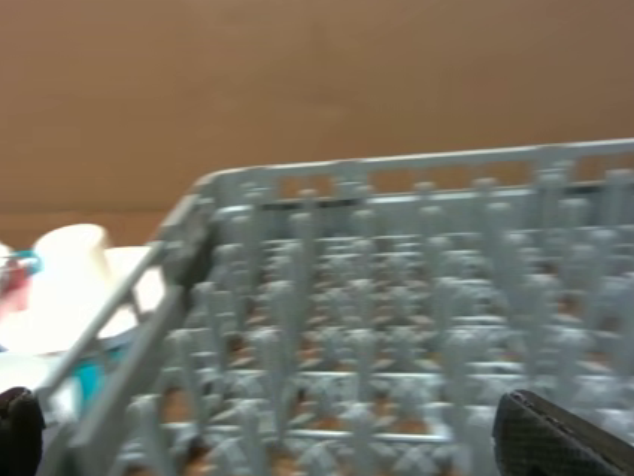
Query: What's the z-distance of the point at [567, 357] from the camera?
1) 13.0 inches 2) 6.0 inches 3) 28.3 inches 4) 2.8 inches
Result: 1
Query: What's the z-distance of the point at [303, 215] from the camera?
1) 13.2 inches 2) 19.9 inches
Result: 2
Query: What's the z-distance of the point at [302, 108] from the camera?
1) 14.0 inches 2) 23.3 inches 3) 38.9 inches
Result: 2
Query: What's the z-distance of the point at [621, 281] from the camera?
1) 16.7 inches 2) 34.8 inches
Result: 1
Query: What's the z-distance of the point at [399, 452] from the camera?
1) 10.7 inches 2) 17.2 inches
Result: 1
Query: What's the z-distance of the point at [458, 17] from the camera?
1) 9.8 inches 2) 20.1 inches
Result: 2
